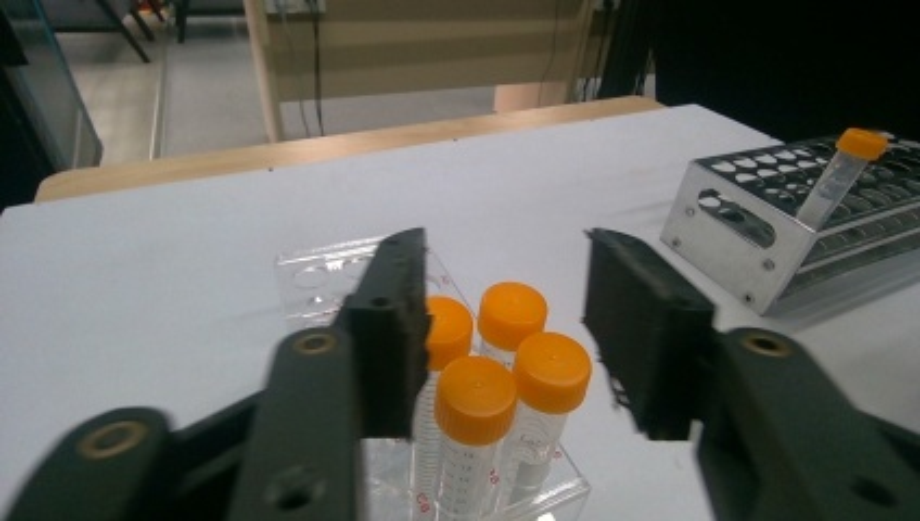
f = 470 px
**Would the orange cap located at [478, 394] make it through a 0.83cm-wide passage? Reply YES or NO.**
NO

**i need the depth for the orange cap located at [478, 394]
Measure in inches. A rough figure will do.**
It's roughly 5in from the lens.

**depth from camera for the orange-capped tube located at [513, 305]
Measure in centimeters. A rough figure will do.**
It's about 14cm away.

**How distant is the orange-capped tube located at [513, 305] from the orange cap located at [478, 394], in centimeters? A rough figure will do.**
Close to 4cm.

